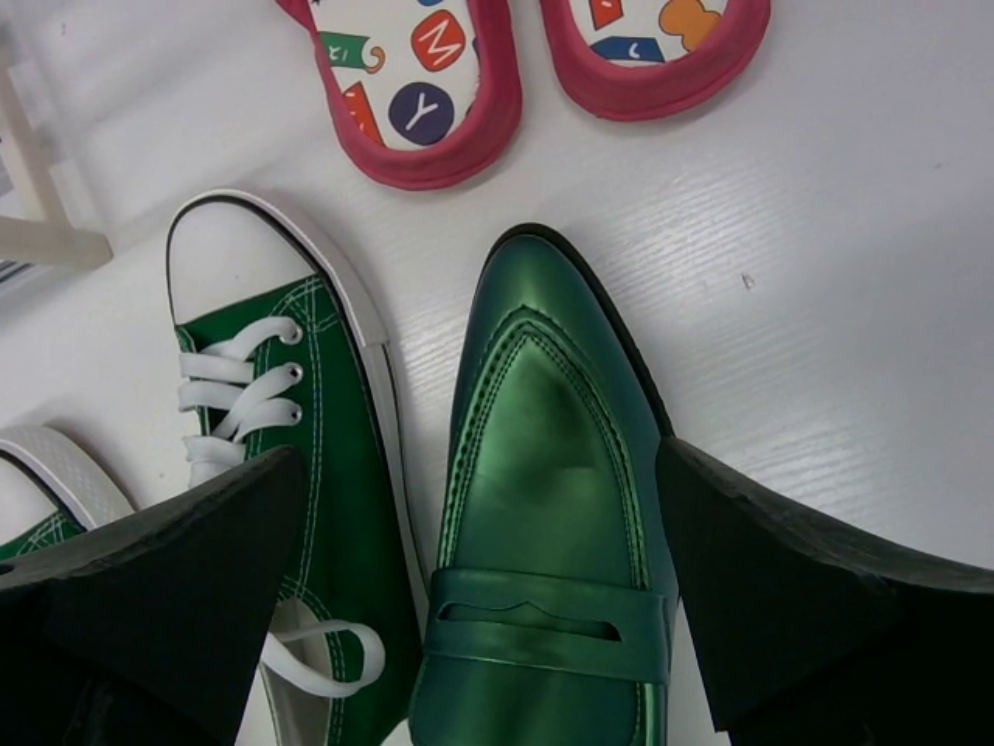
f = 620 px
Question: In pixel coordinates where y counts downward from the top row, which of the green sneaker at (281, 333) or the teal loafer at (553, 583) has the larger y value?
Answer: the teal loafer

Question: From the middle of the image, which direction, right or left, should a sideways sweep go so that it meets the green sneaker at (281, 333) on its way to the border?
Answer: left

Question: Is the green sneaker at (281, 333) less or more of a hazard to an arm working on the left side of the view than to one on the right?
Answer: more

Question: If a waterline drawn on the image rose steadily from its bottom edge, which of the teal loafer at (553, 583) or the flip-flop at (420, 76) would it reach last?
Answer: the flip-flop

